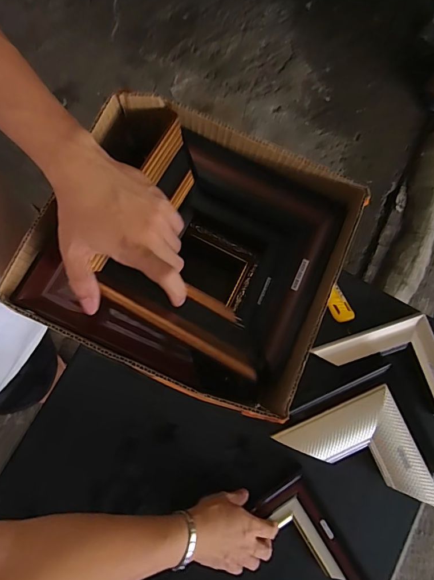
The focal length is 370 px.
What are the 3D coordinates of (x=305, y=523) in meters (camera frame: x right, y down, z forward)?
(0.133, 0.349, 0.581)

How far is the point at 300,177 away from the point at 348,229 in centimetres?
8.0

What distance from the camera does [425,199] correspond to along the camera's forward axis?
1430 millimetres

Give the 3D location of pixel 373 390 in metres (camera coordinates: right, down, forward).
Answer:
(0.248, 0.158, 0.609)

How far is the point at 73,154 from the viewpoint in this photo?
315 mm

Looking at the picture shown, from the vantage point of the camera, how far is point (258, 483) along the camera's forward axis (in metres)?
0.583

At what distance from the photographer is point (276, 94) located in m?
1.484

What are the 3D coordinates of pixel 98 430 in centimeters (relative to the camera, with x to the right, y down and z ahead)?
(-18.6, 21.9, 59.2)

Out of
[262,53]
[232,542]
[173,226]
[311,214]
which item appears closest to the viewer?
[173,226]

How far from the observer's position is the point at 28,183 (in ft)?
1.482

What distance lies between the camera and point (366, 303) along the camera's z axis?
2.111ft

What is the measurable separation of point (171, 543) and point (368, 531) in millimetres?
319

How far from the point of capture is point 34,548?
327 millimetres

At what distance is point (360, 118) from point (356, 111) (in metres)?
0.031

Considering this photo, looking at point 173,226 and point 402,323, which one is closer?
point 173,226

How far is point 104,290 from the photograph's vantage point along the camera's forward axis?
0.341 m

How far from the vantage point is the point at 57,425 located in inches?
22.74

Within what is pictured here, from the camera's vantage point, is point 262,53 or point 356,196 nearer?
point 356,196

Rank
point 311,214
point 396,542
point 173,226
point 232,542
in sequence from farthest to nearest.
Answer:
1. point 396,542
2. point 232,542
3. point 311,214
4. point 173,226

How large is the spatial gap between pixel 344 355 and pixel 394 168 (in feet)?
3.697

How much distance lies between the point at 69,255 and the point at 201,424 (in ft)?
1.266

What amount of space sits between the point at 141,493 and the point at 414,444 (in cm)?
42.3
